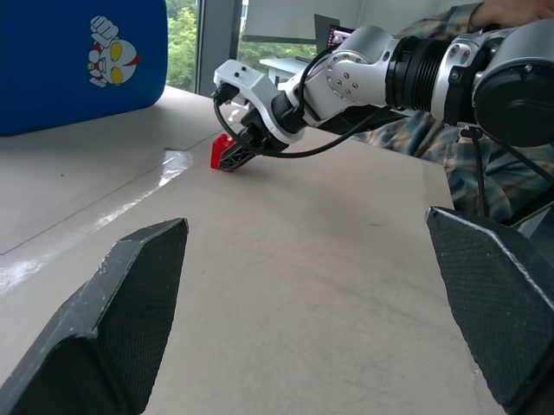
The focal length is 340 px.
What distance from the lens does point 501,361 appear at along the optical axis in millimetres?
68

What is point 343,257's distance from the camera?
316 mm

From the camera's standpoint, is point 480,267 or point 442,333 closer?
point 480,267

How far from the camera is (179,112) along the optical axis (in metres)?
0.564

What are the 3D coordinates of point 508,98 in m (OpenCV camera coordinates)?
(0.156, -0.074, 0.228)

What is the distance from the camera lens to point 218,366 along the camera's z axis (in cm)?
19.9

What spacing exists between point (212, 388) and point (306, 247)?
15.8 centimetres

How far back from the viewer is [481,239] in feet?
0.242

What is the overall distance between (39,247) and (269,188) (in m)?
0.233

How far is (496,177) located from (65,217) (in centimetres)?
96.2

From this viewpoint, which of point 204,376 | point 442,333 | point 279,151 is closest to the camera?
point 204,376

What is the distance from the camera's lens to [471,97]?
0.255 m

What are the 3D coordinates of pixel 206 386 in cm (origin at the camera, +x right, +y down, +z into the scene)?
(-3.8, 9.8, 18.7)

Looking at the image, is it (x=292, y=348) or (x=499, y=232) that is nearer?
(x=499, y=232)

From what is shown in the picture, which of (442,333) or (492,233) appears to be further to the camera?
(442,333)

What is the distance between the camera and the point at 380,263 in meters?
0.319

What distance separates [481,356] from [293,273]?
0.695 ft

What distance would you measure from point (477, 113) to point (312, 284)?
0.176 meters

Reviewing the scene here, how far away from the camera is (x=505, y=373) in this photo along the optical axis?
0.067 metres

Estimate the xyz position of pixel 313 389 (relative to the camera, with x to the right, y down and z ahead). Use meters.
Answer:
(0.022, 0.106, 0.199)

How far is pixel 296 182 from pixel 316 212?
67 mm

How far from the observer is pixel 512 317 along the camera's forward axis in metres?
0.066

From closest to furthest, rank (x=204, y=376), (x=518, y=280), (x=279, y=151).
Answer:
(x=518, y=280) < (x=204, y=376) < (x=279, y=151)
